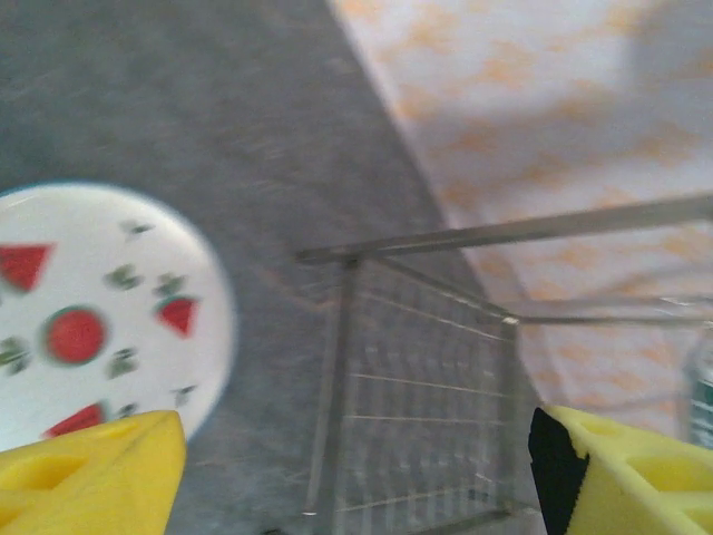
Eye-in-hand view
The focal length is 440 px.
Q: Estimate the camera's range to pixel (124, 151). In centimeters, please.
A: That's 33.1cm.
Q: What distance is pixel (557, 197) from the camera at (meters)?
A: Depth: 0.571m.
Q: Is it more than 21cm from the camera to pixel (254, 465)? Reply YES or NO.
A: YES
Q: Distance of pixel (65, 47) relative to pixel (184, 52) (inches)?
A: Just about 3.7in.
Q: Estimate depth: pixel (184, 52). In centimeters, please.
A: Approximately 37.5cm.
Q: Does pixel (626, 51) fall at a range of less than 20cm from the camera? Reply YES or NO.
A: NO
